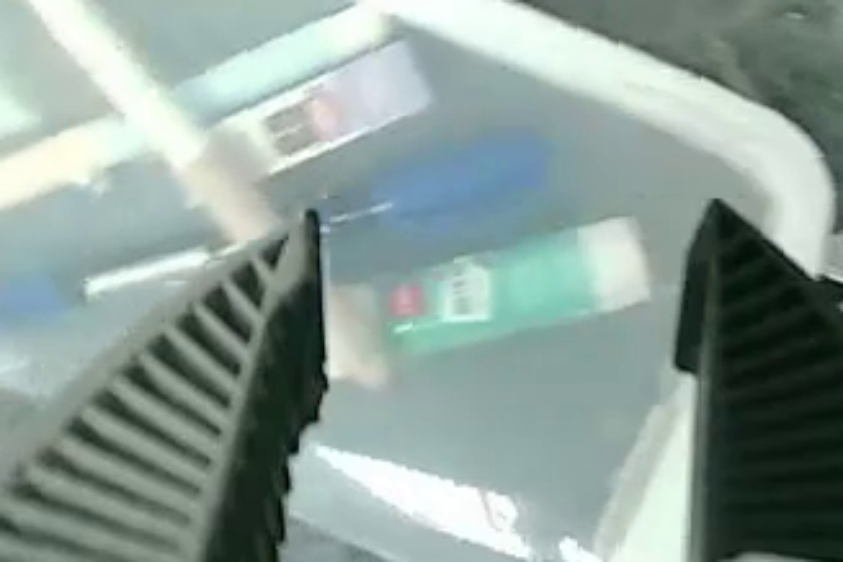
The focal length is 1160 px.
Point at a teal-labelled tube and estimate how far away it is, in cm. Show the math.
Pixel: (547, 282)
Endpoints: (386, 324), (642, 256)
Span in the image = √((642 − 386)² + (324 − 256)²) = 265 px
Physical span ≈ 6.2 cm
Depth = focal length × physical span / span in the image = 1160 × 6.2 / 265 = 27.1 cm
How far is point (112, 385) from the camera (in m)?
0.103
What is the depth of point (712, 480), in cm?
8.9
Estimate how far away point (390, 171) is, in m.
0.271
